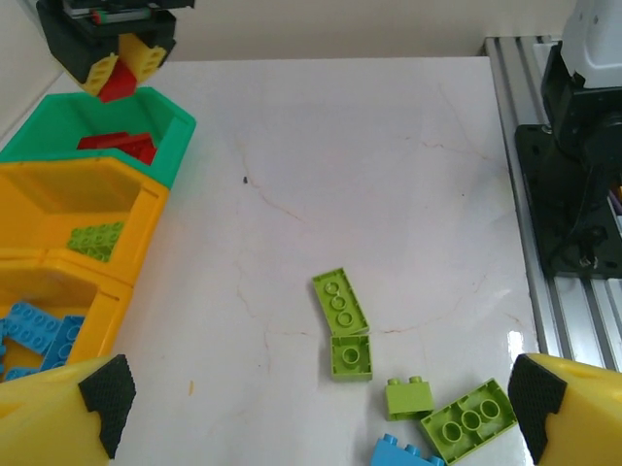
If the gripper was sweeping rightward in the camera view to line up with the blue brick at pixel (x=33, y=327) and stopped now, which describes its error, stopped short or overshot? overshot
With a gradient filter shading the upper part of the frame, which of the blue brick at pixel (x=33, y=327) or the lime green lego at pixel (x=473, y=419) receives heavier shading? the blue brick
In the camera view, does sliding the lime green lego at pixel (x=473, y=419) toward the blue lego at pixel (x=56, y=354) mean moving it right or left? left
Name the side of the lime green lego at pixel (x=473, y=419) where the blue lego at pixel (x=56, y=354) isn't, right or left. right
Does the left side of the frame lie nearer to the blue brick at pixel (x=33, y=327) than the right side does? yes
